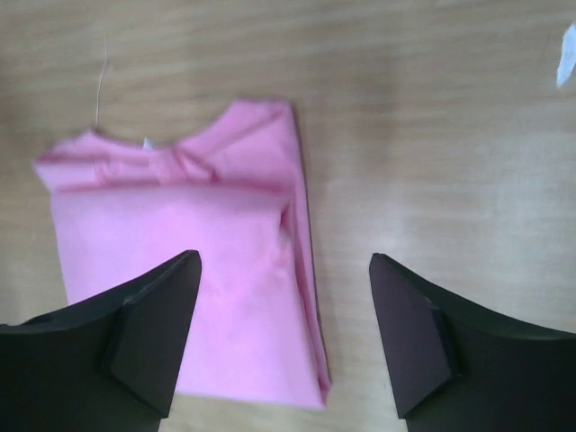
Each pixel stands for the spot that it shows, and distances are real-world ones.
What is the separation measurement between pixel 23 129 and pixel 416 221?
0.365 metres

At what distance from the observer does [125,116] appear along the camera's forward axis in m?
0.290

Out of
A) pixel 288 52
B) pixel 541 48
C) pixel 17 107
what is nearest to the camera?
pixel 541 48

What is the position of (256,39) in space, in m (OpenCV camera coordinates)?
(-0.022, -0.118, 0.235)

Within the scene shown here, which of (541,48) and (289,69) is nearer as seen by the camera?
(541,48)

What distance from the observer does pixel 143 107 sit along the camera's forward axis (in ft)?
0.923

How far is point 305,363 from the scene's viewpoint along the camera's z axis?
0.291 m

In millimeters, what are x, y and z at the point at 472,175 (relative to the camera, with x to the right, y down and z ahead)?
(113, -25, 216)

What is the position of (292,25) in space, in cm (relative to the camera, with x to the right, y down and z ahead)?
(0.2, -12.1, 22.4)

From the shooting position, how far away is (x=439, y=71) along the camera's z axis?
0.671 ft

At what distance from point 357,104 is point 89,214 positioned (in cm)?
24.3

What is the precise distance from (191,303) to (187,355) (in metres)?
0.234

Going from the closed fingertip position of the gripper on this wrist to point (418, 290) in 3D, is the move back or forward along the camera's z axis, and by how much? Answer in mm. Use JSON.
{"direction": "back", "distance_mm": 52}

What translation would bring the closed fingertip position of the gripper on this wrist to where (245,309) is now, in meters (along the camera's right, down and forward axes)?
(-0.035, 0.062, 0.150)

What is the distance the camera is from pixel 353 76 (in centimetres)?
22.1

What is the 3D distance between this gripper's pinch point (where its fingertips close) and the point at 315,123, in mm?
122

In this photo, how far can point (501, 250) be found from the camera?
224 mm

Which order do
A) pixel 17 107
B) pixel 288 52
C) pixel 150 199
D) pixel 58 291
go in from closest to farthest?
pixel 288 52 → pixel 150 199 → pixel 17 107 → pixel 58 291

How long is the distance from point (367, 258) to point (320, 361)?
0.344 ft

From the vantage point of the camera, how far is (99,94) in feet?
0.958

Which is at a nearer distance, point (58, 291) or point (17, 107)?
point (17, 107)

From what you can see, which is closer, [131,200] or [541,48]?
[541,48]

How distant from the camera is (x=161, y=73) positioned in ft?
0.874

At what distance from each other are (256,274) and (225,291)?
1.46 inches

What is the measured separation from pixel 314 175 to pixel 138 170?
0.497 feet

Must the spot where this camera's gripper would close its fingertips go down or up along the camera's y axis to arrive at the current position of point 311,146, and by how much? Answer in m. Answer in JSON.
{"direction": "up", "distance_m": 0.066}

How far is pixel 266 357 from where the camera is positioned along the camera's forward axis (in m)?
0.306
